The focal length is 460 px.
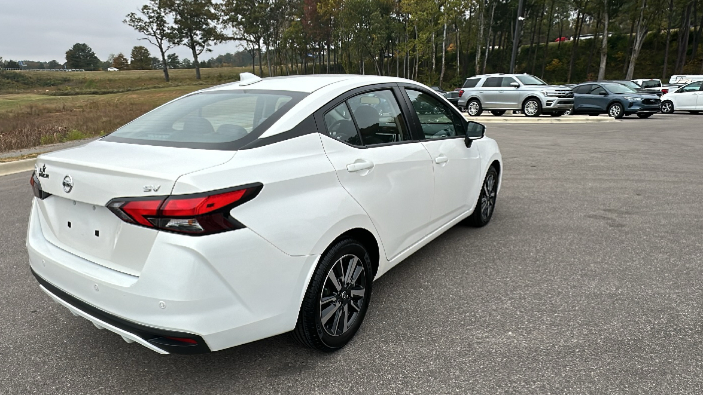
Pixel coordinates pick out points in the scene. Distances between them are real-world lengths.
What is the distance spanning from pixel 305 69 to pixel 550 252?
76.2 metres

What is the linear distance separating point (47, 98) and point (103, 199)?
57.0 metres

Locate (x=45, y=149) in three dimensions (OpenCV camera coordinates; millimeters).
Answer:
(-8028, -1258, 11526)

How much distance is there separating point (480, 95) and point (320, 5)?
41.0 m

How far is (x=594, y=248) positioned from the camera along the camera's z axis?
4585 millimetres

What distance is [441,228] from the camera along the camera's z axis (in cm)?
403

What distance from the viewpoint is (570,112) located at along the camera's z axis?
21929 millimetres

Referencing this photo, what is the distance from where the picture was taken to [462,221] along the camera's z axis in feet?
16.9

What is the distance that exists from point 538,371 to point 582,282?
1457 millimetres

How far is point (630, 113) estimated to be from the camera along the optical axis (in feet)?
64.0

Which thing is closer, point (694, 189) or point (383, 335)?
point (383, 335)

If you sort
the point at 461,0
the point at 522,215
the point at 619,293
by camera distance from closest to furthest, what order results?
the point at 619,293 → the point at 522,215 → the point at 461,0

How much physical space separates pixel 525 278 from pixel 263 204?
259 centimetres

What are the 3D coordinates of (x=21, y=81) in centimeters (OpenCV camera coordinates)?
(-5424, -1906, 7239)

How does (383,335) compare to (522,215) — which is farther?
(522,215)

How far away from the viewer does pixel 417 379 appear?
2.51 meters

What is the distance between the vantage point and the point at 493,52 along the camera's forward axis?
54.3m

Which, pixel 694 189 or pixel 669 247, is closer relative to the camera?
pixel 669 247

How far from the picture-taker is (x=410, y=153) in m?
3.36

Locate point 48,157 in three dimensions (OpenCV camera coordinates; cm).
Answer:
(-174, -23, 252)

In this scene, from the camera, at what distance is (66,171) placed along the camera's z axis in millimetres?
2262

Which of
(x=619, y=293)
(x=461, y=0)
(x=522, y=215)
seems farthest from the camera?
(x=461, y=0)

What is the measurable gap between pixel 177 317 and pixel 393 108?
2203 mm
